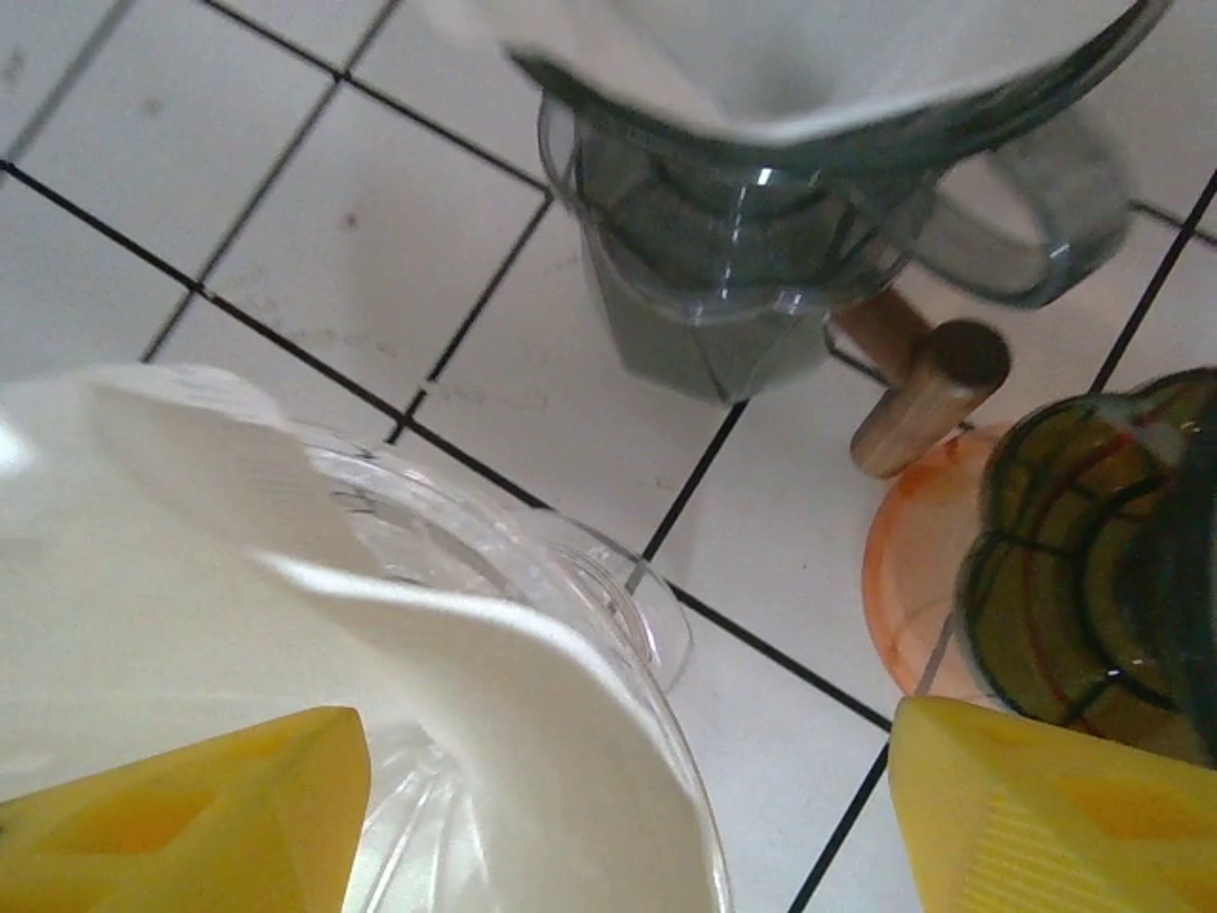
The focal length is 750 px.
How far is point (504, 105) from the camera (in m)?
0.285
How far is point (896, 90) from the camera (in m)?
0.081
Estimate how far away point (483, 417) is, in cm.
26.9
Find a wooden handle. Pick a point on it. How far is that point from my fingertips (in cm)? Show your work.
Where the fingertips would meet: at (624, 741), depth ≈ 9.3 cm
Wooden handle: at (885, 324), depth ≈ 17.9 cm
Ahead = object depth - fingertip depth = 17.9 - 9.3 = 8.6 cm
Right of the fingertips ≈ 6.4 cm
Down from the fingertips ≈ -6.8 cm
Straight-line distance = √(ahead² + right² + down²) = √(8.6² + 6.4² + (-6.8)²) = 12.7 cm
